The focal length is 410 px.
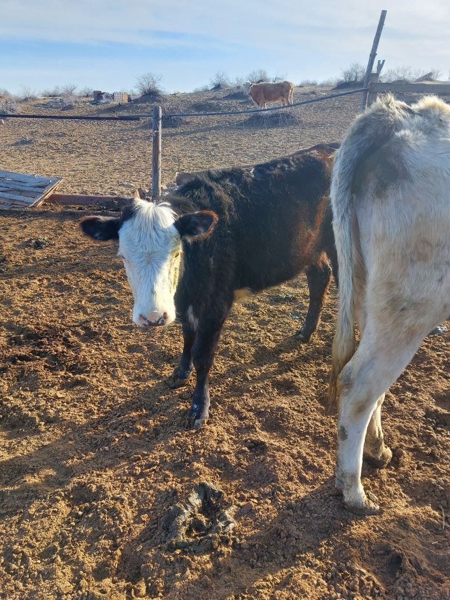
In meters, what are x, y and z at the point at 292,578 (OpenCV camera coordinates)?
(0.33, 1.38, 2.08)

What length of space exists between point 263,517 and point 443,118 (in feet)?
7.97

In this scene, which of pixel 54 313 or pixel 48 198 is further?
pixel 48 198

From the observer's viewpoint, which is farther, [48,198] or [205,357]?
[48,198]

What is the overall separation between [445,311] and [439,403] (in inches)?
63.5

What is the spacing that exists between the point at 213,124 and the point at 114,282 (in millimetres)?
16816

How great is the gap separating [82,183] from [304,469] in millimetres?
10029

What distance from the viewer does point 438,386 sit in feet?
11.5

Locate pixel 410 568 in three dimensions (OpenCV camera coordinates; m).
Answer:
(0.93, 1.35, 2.11)

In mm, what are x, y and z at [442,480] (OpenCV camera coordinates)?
(1381, 1146, 2649)

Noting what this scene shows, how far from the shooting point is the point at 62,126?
20.4 meters

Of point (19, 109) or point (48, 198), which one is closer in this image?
point (48, 198)

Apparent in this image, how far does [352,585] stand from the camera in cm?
204

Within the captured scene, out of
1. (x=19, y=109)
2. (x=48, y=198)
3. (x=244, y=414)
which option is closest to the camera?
(x=244, y=414)

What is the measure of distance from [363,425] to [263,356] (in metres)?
1.79

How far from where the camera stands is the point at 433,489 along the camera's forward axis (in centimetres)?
260

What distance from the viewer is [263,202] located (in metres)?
3.70

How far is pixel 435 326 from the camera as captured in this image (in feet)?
6.90

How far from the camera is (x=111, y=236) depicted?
307 cm

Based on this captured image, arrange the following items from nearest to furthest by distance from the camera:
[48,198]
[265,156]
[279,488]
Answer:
[279,488] < [48,198] < [265,156]

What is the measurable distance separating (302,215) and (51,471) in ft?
9.56

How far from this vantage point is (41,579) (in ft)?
6.94

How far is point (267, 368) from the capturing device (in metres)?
3.89
